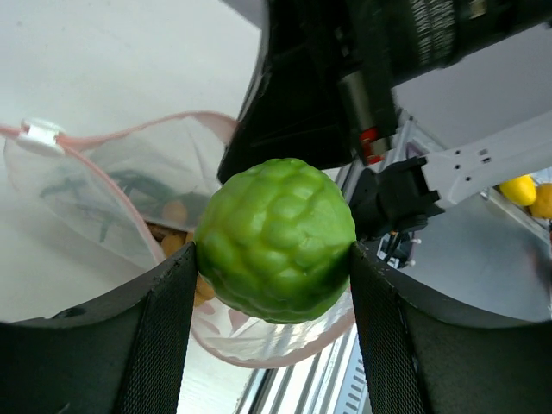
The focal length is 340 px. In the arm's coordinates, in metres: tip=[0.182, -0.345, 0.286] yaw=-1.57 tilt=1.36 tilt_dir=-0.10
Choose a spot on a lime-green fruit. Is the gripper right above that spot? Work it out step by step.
Lime-green fruit: at (274, 236)
Where the gripper would land: (272, 244)
Offset right in the picture ≈ -0.010 m
Offset up in the picture ≈ -0.007 m, after correcting for the viewing angle (in raw pixels, the point is above the landing spot)
Picture right, in the arm's axes = (cos(yaw), sin(yaw)) = (cos(-1.57), sin(-1.57)) = (0.001, -1.000)
Picture up, in the arm's axes = (-sin(yaw), cos(yaw)) = (1.000, 0.001)
Move = offset right × picture right + offset up × picture up = -0.010 × (0.001, -1.000) + (-0.007) × (1.000, 0.001) = (-0.007, 0.010) m
New position = tip + move = (0.182, -0.345) + (-0.007, 0.010) = (0.175, -0.335) m
Length of the move = √((-0.007)² + 0.010²) = 0.012 m
Lined up (within 0.02 m)? 0.012 < 0.02, so yes
